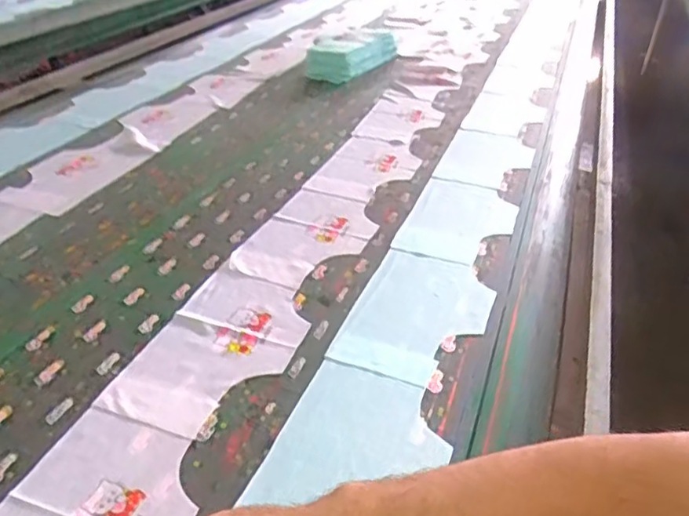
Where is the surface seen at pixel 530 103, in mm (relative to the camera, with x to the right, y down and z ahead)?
(458, -381, 1484)

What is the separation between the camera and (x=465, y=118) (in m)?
1.38

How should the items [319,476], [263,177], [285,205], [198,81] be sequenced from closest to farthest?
[319,476] < [285,205] < [263,177] < [198,81]

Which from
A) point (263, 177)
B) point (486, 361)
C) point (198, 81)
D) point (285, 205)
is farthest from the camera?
point (198, 81)

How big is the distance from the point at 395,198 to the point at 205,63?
3.424ft

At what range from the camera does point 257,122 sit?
4.492ft

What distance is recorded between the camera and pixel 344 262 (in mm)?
884

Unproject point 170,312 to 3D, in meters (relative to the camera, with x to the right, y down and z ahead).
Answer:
(-0.224, 0.070, 0.774)

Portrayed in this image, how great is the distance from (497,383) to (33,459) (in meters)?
0.51

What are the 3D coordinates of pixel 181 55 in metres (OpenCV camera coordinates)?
(-0.492, -0.612, 1.813)

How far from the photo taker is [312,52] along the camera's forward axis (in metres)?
1.68

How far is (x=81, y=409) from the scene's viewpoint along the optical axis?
2.095ft

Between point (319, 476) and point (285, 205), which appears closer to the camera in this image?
point (319, 476)

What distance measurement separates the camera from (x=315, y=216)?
1.00 m

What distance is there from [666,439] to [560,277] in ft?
1.82

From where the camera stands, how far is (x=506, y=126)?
135.7 cm

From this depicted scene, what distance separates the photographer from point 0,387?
25.88 inches

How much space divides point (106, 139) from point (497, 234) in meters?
0.81

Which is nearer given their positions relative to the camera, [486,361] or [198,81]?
[486,361]

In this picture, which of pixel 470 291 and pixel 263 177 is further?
pixel 263 177

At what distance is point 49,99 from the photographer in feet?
4.99

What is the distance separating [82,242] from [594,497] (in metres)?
0.80

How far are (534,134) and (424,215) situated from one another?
1.614 feet
